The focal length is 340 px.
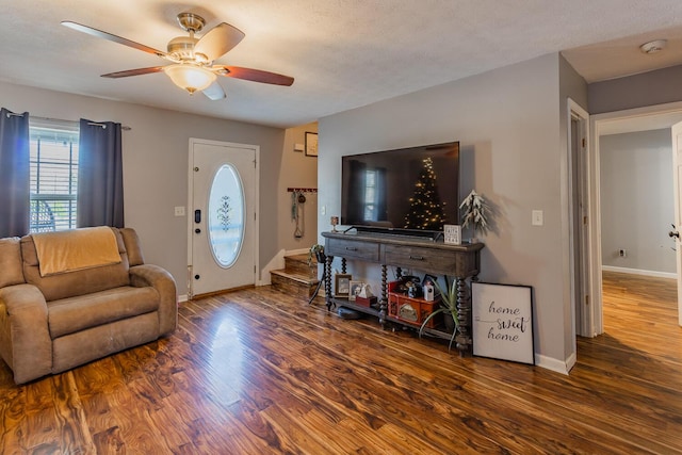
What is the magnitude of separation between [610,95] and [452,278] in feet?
7.09

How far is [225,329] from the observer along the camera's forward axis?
3.37 metres

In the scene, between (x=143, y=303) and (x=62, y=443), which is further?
(x=143, y=303)

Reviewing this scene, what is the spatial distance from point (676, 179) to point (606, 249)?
120 inches

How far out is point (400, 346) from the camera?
2.97 metres

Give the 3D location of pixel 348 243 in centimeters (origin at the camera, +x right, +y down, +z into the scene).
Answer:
(8, 17, 363)

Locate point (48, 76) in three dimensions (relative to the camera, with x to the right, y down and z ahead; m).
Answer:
(-2.59, -1.34, 3.02)

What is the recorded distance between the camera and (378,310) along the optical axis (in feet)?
11.5

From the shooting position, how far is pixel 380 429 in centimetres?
187

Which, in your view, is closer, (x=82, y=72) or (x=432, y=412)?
(x=432, y=412)

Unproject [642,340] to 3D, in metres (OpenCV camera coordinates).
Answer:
(2.67, 1.00, 3.03)

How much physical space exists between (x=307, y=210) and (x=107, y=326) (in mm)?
3315

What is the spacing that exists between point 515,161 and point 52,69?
3905 mm

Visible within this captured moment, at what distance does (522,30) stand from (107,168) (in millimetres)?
3979

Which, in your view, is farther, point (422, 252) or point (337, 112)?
point (337, 112)

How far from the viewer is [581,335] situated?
3197 millimetres

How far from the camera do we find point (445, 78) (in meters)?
3.06

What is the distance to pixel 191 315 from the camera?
379 centimetres

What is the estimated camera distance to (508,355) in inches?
105

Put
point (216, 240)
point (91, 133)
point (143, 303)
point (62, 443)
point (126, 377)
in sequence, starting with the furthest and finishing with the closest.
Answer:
1. point (216, 240)
2. point (91, 133)
3. point (143, 303)
4. point (126, 377)
5. point (62, 443)

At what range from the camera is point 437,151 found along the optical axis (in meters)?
2.99

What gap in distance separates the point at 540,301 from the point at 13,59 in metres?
4.49

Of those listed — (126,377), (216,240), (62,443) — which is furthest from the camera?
(216,240)
